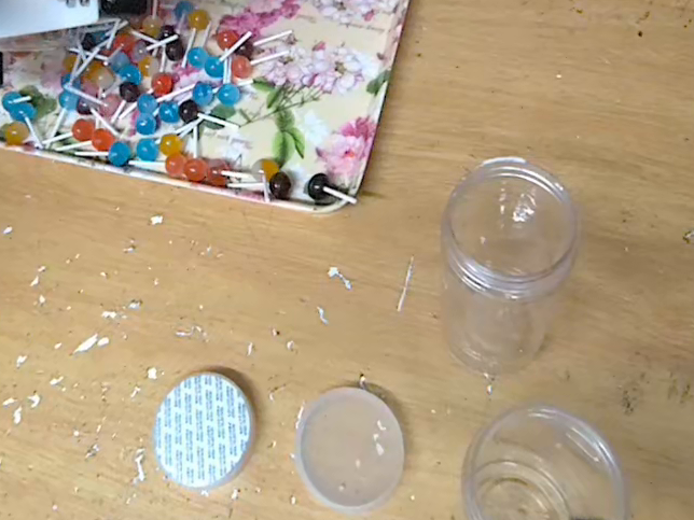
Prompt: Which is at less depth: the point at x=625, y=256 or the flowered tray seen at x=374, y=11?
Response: The point at x=625, y=256

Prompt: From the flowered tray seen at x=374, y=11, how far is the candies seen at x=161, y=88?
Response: 15.5 cm

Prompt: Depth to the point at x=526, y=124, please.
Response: 44.8 cm

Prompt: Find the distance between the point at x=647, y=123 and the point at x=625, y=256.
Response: 8.2 cm

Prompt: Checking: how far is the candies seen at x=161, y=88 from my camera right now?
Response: 47.5 cm

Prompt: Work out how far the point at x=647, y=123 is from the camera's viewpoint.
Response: 44.1 cm

